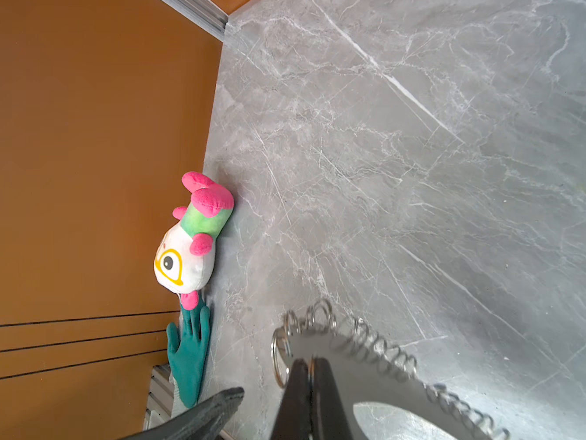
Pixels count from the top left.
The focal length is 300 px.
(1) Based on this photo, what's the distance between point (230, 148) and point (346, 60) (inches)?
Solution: 10.4
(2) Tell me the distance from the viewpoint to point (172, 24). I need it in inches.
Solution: 24.7
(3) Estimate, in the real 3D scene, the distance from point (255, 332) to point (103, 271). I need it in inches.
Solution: 12.8
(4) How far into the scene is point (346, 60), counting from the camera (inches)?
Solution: 15.6
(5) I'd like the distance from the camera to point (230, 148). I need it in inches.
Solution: 22.1
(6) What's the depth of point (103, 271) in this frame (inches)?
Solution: 22.4
